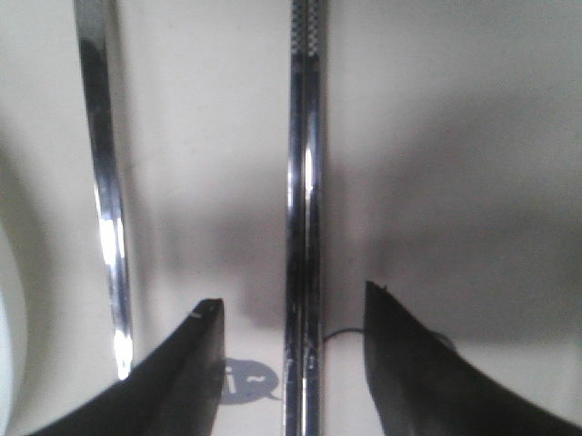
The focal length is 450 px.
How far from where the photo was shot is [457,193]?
0.127 meters

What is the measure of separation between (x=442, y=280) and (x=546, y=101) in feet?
0.184

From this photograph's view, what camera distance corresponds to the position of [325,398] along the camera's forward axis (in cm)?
14.8

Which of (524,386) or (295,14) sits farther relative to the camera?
(524,386)

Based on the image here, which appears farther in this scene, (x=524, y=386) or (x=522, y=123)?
(x=524, y=386)

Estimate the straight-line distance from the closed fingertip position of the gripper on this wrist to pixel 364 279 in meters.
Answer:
0.030

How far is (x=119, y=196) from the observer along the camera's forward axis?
0.132 metres

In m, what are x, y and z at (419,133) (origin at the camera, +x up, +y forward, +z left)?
(0.020, 0.123, -0.036)

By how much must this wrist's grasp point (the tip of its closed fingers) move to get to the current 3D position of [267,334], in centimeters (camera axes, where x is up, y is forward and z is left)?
(-0.9, 2.6, 0.9)

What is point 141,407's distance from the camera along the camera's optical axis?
0.069m

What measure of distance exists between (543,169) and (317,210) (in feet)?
0.204

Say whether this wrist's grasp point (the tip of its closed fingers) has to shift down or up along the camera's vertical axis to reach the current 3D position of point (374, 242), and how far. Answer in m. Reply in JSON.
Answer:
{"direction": "up", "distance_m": 0.021}

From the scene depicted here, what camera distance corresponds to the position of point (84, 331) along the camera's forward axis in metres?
0.147

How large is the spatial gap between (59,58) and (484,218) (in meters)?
0.126

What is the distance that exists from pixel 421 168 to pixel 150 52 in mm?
81

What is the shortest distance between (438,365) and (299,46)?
3.27 inches

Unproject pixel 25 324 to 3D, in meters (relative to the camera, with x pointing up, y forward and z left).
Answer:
(-0.037, 0.143, 0.083)

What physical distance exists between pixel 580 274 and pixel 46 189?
0.519 ft

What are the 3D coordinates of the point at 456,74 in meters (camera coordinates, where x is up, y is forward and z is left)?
(0.035, 0.118, -0.044)

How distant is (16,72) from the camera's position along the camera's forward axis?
12.6cm

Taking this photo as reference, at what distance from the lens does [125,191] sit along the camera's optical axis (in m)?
0.133

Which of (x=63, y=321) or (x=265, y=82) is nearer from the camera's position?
(x=265, y=82)

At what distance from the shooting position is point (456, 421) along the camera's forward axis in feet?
0.206

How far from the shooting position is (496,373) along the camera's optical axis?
0.141 m

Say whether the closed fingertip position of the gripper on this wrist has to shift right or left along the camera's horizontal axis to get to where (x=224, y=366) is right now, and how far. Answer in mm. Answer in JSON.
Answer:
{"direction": "left", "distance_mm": 19}
